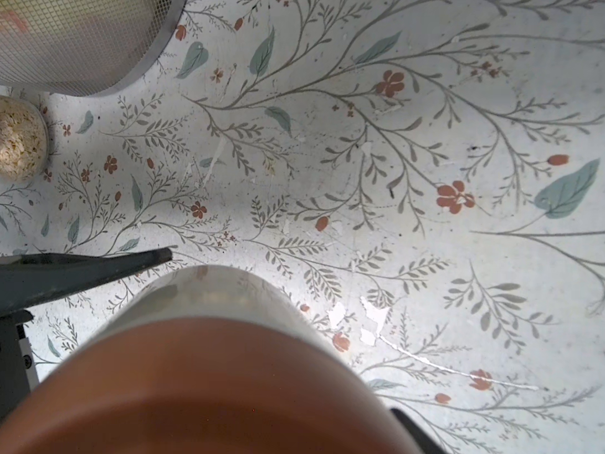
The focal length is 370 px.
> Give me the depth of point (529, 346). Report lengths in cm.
The camera is 25.5 centimeters from point (529, 346).
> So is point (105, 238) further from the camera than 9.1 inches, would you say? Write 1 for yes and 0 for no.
1
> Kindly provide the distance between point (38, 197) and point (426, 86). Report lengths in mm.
~380 millimeters
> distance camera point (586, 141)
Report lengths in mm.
237 millimeters.
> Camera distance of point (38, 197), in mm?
I'd say 356 millimeters.
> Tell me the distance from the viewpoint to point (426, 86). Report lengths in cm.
Maybe 25.2 centimeters.
